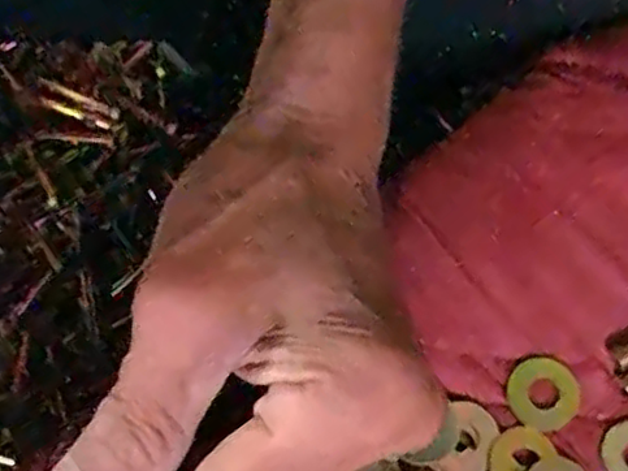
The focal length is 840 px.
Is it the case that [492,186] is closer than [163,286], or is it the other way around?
[163,286]

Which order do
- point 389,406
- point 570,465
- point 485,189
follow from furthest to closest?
point 485,189 → point 570,465 → point 389,406

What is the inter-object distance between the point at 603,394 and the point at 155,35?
0.544 metres

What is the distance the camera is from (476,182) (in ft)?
1.009

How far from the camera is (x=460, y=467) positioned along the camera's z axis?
11.02 inches

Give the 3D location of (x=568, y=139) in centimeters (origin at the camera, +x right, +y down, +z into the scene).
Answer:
(9.4, -3.5, 30.9)

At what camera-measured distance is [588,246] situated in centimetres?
30.0

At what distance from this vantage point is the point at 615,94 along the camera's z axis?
31.0 cm

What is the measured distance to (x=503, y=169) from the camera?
30.9 cm

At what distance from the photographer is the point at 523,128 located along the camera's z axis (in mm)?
313

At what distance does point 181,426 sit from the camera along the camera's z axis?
19.5 cm

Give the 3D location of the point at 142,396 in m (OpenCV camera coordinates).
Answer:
(-0.038, 0.036, 0.191)

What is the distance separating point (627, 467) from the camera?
278 millimetres

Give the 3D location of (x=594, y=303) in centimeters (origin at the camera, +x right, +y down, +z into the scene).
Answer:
(9.9, 2.4, 29.4)

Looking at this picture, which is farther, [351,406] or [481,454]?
[481,454]

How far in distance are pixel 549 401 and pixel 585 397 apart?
1.3 centimetres

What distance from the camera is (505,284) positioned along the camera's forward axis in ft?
0.977

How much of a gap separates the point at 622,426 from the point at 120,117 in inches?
21.03

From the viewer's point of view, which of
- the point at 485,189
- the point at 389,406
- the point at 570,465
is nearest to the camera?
the point at 389,406

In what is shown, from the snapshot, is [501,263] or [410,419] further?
[501,263]

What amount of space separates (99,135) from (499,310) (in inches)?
19.72

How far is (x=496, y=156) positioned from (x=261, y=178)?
5.37 inches

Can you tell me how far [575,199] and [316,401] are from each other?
0.161 meters
